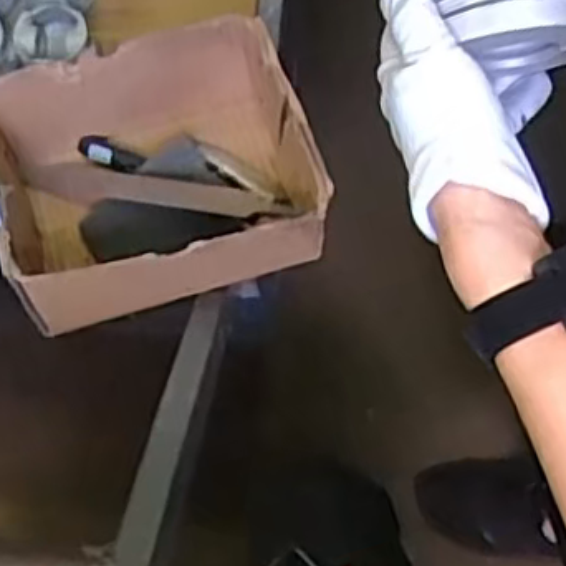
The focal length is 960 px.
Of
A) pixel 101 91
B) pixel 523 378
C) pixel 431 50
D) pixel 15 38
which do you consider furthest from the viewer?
pixel 15 38

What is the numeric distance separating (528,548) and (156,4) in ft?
2.87

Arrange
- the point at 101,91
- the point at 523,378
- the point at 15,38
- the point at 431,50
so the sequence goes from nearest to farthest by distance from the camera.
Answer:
the point at 523,378 < the point at 431,50 < the point at 101,91 < the point at 15,38

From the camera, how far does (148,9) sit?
4.317ft

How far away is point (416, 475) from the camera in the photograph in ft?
4.07

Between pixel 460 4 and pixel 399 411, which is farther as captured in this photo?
pixel 399 411

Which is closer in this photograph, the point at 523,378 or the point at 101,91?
the point at 523,378

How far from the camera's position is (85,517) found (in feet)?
4.22

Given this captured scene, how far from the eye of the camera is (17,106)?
0.65 meters

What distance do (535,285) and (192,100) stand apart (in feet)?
1.24

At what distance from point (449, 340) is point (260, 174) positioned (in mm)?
708

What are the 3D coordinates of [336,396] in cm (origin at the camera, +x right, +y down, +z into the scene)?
(7.3, 15.3, 130.6)

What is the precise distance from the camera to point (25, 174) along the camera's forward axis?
697mm

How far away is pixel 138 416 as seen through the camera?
136.4 cm

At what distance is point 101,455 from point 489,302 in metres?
1.02

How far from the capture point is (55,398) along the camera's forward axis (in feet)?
4.50

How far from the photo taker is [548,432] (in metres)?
0.38

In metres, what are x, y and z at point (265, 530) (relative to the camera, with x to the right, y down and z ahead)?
(-0.016, 0.233, 0.917)

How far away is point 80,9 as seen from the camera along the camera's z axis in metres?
1.21

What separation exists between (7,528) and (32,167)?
721 mm

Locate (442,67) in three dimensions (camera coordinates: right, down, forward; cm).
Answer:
(7.1, -9.6, 42.2)

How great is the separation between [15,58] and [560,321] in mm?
956

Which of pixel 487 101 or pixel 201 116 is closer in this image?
pixel 487 101
